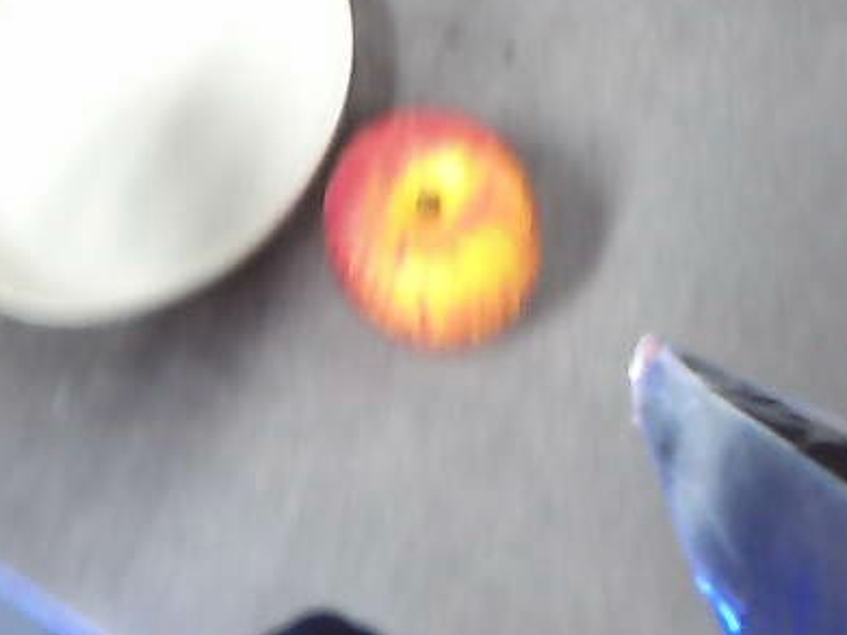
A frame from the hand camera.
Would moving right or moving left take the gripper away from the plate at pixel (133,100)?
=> right
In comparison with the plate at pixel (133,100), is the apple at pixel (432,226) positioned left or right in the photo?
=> right
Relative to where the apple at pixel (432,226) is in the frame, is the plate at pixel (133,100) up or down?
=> up
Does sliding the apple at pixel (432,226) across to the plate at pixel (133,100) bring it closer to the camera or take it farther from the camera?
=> farther
